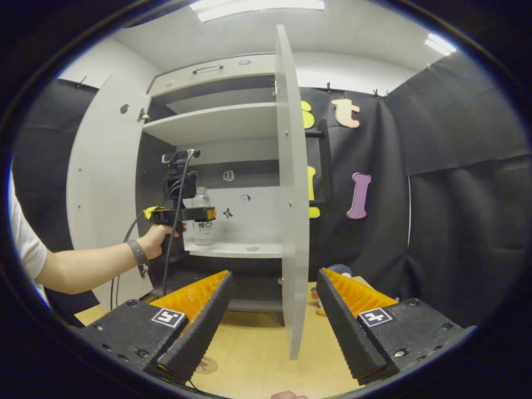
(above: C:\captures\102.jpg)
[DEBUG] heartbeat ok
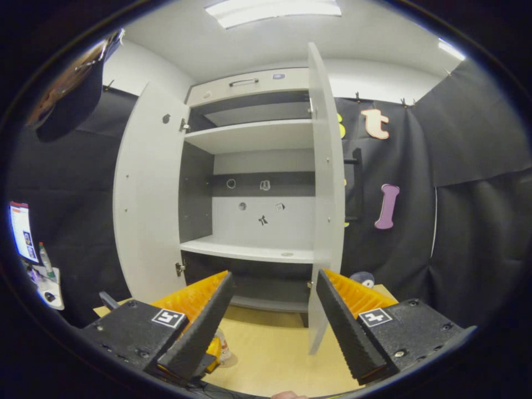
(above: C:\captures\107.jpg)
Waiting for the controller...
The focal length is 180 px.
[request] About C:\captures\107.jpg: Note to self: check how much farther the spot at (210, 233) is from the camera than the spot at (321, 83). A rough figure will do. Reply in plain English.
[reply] Roughly 608mm.
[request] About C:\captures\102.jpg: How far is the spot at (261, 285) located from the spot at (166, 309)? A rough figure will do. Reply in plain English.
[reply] About 670mm apart.
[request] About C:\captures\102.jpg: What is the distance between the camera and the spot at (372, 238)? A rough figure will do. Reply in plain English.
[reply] The spot at (372, 238) sits about 942mm away.
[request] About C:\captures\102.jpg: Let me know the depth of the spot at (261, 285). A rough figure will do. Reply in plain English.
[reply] 647mm or so.
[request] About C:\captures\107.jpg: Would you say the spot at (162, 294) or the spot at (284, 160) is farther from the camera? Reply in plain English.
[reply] The spot at (284, 160) is farther.
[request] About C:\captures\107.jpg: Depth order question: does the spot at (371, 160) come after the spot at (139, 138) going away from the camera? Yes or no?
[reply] yes
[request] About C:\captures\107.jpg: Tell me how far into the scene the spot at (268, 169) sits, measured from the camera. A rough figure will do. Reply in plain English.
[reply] Estimated at 799mm.
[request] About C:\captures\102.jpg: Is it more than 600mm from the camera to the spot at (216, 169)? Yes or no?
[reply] yes
